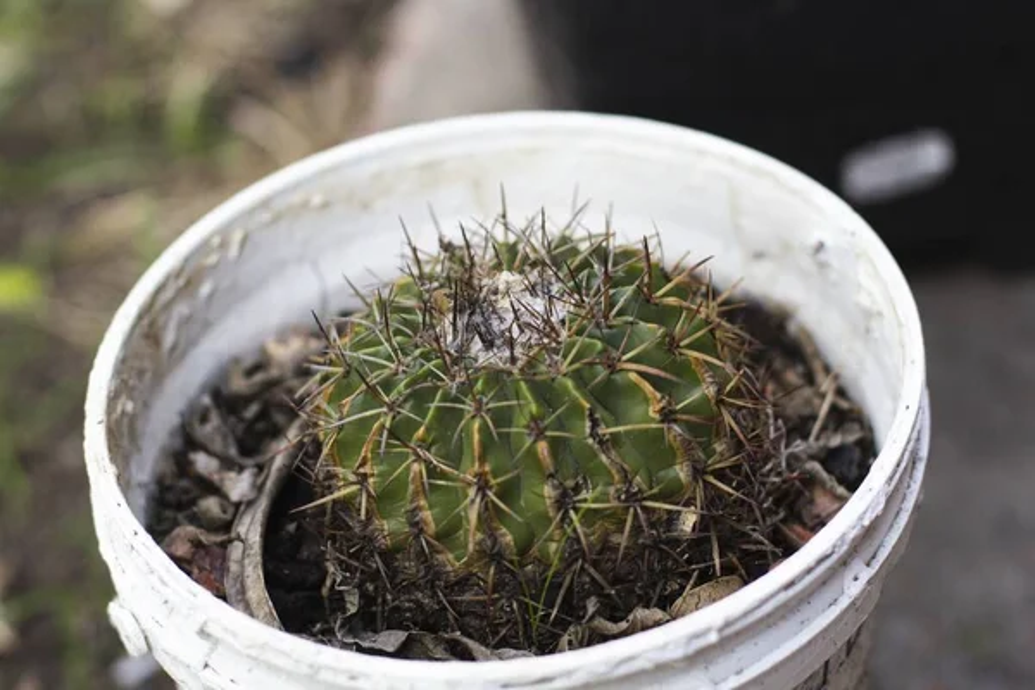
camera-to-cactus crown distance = 64.9 cm.
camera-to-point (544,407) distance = 64.9 cm.
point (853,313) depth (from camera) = 78.3 cm.
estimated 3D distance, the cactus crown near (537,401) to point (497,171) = 20.2 cm.
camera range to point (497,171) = 82.9 cm.
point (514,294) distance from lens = 68.4 cm.
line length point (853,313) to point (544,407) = 18.5 cm.
